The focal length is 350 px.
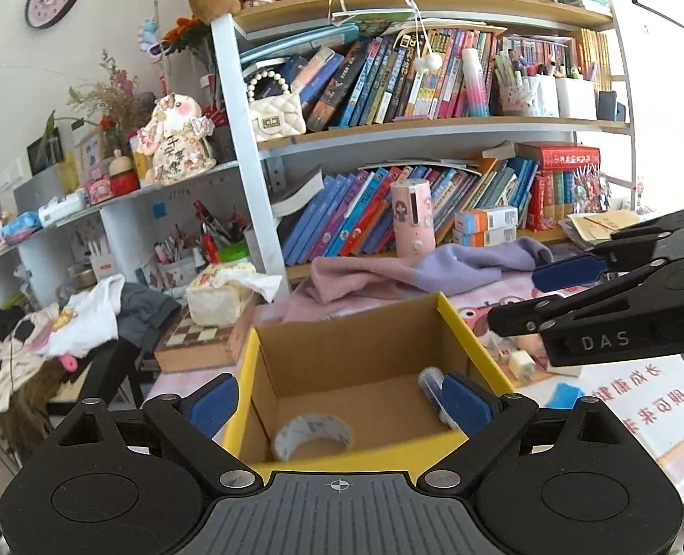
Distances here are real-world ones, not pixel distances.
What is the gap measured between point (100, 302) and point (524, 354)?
789mm

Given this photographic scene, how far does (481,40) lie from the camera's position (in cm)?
61.6

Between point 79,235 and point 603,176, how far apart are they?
5.384 ft

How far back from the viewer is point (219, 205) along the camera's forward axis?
932 mm

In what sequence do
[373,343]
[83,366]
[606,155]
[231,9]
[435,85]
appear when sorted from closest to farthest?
[373,343] → [231,9] → [83,366] → [435,85] → [606,155]

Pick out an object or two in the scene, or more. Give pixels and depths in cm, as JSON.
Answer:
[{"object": "small tube", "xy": [431, 381], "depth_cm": 39.9}, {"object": "tape roll", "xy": [314, 437], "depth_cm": 37.1}, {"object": "cardboard box", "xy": [472, 342], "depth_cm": 32.6}]

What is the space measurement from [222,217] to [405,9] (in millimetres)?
707

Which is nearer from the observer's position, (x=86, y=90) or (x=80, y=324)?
(x=80, y=324)

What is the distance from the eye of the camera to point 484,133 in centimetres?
85.4

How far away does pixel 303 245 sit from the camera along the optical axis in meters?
0.795

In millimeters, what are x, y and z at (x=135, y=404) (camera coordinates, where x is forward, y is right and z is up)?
(718, -516, -310)

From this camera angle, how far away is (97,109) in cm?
64.8

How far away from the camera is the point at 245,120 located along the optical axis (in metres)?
0.604

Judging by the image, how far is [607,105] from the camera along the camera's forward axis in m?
0.596

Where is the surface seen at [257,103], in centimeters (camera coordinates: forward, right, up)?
(61.1, -16.4, 34.3)

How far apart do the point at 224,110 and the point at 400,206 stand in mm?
428

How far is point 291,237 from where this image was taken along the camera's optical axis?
78.9 centimetres

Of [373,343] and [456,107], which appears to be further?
[456,107]
